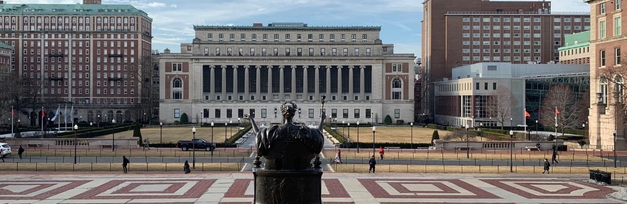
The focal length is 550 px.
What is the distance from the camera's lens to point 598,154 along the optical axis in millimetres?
56436

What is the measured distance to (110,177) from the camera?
35.8 m

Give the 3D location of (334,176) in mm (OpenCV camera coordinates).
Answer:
(1441, 5046, 37154)

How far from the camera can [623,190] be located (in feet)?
96.6

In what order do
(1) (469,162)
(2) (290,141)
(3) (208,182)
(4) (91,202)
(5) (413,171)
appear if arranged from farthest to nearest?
(1) (469,162), (5) (413,171), (3) (208,182), (4) (91,202), (2) (290,141)

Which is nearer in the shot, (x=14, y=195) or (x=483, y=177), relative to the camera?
(x=14, y=195)

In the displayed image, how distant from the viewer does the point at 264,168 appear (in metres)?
9.92

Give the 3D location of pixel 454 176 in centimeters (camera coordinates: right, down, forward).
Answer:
(958, 507, 3733)

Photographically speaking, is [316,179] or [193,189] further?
[193,189]

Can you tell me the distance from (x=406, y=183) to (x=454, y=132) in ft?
125

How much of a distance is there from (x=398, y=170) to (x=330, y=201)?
14.5 metres

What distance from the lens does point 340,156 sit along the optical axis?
1867 inches

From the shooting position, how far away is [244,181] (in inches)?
1339

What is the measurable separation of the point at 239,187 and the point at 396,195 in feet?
29.2

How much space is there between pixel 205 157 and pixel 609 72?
4314cm

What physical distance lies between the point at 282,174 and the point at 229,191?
21.3 m

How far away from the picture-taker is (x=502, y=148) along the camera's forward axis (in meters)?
60.5

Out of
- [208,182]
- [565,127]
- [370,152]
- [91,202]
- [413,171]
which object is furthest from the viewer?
[565,127]

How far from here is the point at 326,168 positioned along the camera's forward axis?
138 feet

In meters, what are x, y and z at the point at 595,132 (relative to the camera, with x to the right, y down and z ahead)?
(32.49, 3.46, 63.94)

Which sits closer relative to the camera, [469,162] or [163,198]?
[163,198]

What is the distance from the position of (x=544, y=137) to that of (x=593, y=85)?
8.71 meters

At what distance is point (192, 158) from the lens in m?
49.0
